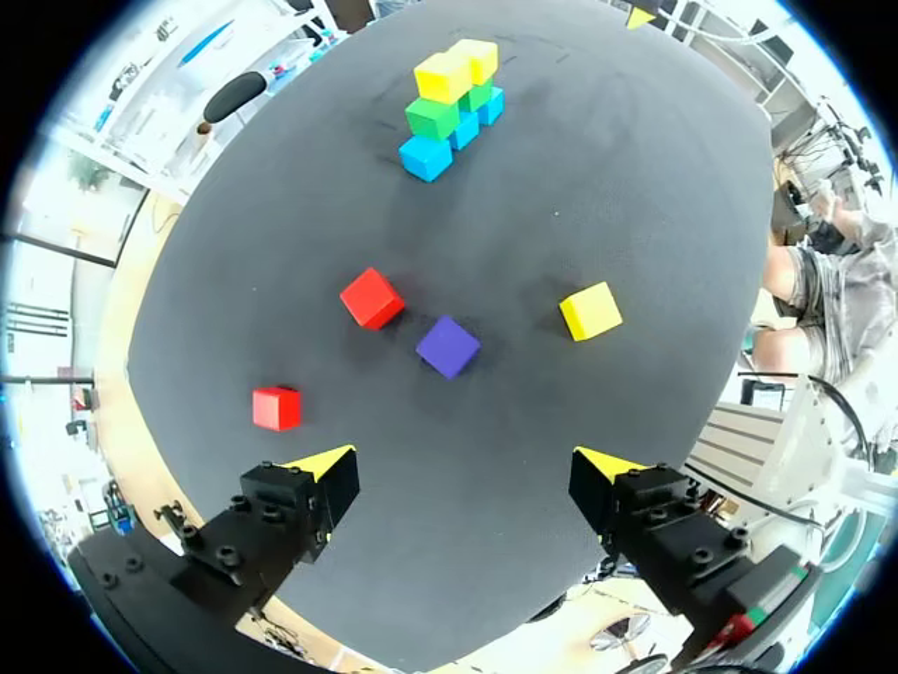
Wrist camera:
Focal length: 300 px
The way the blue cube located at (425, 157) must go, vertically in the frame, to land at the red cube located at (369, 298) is down.
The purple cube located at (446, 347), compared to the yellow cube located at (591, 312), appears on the left side in the image.
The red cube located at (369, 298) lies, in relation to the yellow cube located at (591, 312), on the left side of it in the image.
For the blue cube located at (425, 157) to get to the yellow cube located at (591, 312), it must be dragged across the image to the right.
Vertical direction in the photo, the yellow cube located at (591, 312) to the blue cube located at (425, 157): up.
